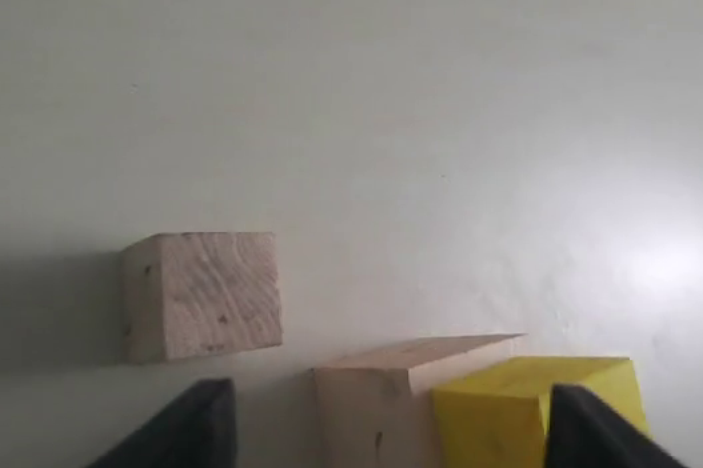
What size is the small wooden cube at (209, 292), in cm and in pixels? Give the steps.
Real size ~ 6.6 cm
Endpoints: (124, 301), (277, 286)
Size in the image = sqrt((277 - 124)**2 + (301 - 286)**2) = 154 px
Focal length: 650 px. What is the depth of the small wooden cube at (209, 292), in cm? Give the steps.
Distance = focal length * real size / size in the image = 650 * 6.6 / 154 = 27.9 cm
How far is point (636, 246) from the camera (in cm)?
53.9
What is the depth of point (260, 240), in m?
0.280
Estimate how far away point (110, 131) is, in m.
0.298
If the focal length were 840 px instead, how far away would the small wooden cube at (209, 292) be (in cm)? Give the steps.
Distance = focal length * real size / size in the image = 840 * 6.6 / 154 = 36.0 cm
